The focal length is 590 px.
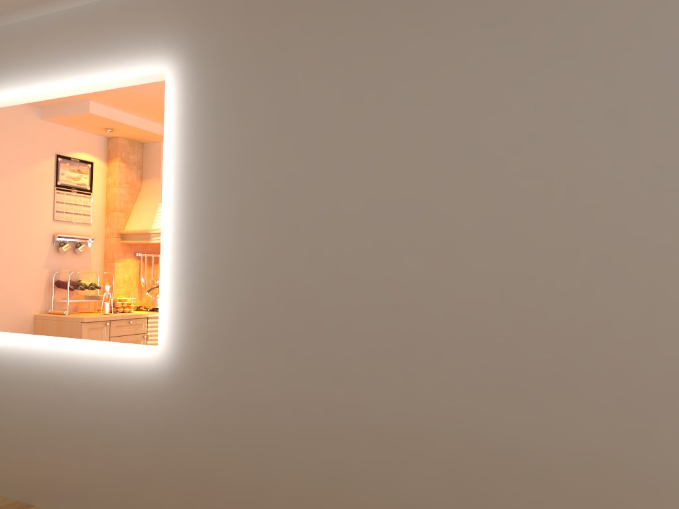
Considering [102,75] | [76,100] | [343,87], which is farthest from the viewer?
[76,100]

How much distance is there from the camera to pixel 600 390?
1988 mm

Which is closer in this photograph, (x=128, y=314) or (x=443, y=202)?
(x=443, y=202)

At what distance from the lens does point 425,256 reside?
2.27 metres

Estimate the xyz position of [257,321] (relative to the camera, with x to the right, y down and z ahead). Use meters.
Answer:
(-0.36, 0.29, 2.60)

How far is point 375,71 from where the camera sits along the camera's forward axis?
240cm

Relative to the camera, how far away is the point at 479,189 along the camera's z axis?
7.19 feet

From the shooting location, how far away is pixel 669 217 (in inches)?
75.5

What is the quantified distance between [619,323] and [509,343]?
1.21 ft

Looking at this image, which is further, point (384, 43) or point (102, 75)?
point (102, 75)

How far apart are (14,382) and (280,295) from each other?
181 cm

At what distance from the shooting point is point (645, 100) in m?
1.96

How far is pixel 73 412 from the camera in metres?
3.07

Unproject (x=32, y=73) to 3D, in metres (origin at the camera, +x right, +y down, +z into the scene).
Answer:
(-1.73, -1.02, 3.32)

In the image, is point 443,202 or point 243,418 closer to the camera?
point 443,202

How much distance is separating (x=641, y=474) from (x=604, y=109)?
1.22 meters

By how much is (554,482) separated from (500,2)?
1740 millimetres

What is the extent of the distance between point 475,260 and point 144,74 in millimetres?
1903

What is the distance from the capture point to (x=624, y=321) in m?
1.96

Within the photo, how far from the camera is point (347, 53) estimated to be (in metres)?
2.46

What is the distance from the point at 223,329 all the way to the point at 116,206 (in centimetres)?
363

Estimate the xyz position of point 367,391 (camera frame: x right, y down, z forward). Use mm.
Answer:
(113, 549, 2356)

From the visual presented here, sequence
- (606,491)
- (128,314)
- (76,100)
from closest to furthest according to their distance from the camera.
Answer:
(606,491) → (76,100) → (128,314)
